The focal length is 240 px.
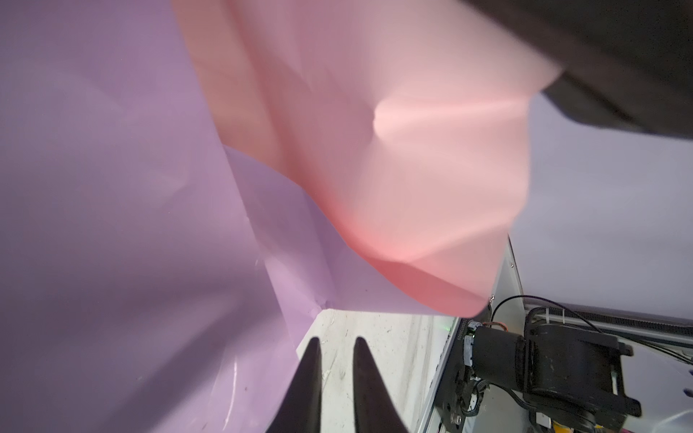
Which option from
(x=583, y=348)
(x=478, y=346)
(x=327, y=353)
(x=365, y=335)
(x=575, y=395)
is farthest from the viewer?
(x=478, y=346)

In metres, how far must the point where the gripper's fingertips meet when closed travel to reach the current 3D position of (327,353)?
0.100

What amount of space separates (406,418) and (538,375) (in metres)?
0.151

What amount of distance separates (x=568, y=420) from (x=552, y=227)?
0.374 metres

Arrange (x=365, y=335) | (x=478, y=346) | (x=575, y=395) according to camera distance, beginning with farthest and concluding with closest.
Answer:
(x=478, y=346) > (x=575, y=395) > (x=365, y=335)

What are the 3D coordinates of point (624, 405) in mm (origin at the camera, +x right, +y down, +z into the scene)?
(251, 159, 215)

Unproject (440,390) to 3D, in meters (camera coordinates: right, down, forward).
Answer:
(0.117, 0.195, 0.286)

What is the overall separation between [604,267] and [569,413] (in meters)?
0.403

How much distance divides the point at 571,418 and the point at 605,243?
15.11 inches

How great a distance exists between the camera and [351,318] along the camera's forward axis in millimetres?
201

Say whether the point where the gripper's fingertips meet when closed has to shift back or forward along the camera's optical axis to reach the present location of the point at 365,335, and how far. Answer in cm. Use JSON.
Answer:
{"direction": "forward", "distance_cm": 11.7}

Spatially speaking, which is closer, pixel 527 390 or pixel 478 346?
pixel 527 390

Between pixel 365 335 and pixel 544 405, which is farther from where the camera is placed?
pixel 544 405

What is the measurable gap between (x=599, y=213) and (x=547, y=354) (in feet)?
1.087

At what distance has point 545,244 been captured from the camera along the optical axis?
0.525m

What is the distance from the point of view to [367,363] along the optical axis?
0.254 feet

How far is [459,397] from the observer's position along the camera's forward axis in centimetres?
30.2

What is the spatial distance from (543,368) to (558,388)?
0.020m

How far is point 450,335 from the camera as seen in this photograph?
0.319 metres

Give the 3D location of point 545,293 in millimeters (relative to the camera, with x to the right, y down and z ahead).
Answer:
(492, 179, 584)

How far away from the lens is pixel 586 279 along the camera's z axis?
0.515 meters

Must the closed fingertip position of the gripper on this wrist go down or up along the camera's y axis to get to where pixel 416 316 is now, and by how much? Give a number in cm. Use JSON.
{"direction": "down", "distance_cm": 5.6}

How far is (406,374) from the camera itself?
0.247 metres

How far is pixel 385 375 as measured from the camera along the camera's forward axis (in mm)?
225

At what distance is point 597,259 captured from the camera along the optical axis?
1.585ft

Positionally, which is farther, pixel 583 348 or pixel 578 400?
pixel 583 348

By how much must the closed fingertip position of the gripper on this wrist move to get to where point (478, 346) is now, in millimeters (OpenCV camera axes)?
(183, 114, 227)
